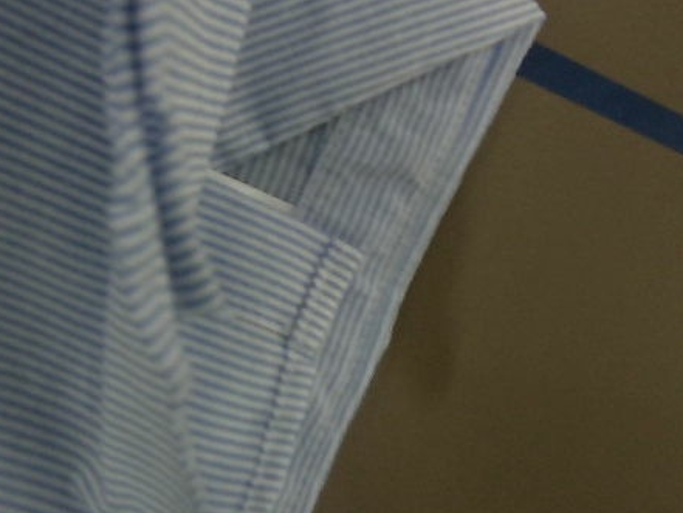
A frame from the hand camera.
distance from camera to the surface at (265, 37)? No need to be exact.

approximately 156 millimetres

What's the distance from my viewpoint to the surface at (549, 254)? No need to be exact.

approximately 196 millimetres

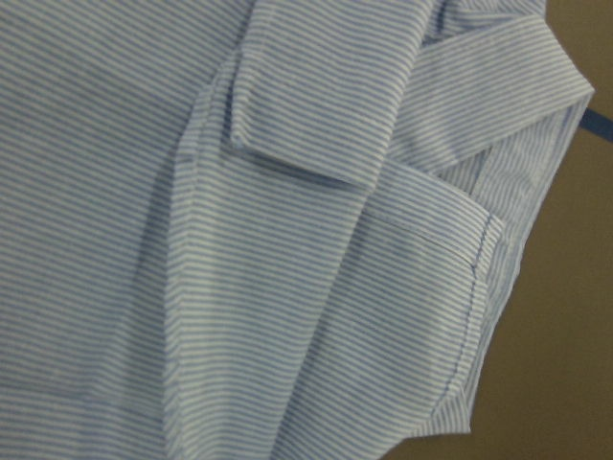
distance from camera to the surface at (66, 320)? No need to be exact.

approximately 143 millimetres

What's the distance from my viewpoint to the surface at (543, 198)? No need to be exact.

approximately 189 millimetres

